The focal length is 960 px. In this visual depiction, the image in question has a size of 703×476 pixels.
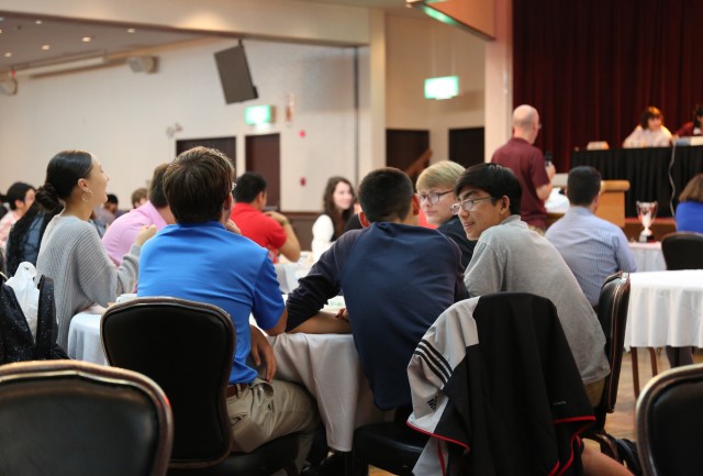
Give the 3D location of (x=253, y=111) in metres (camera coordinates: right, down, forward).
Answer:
(-1.54, -1.98, 15.09)

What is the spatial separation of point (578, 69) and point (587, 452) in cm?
1063

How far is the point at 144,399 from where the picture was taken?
1.43 metres

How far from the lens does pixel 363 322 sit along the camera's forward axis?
2.90 metres

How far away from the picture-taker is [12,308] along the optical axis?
294cm

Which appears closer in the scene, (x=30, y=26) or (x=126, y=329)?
(x=126, y=329)

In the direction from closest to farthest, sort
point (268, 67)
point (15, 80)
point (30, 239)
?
1. point (30, 239)
2. point (268, 67)
3. point (15, 80)

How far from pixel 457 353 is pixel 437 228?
149 centimetres

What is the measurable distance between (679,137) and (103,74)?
11.6 meters

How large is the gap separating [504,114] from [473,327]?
380 inches

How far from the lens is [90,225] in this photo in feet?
11.8

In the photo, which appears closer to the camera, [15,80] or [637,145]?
[637,145]

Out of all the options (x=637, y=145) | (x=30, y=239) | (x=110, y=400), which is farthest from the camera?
(x=637, y=145)

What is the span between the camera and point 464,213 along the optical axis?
343cm

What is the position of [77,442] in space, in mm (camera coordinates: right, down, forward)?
(-406, 302, 1423)

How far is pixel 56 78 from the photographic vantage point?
63.7ft

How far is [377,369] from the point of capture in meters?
2.88

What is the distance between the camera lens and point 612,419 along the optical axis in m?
5.14

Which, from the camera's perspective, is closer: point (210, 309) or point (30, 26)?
point (210, 309)

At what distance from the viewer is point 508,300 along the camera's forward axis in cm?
251

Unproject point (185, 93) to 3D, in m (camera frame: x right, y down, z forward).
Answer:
(-2.84, -2.46, 16.42)

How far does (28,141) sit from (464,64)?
1052cm

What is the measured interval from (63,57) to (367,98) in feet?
24.2
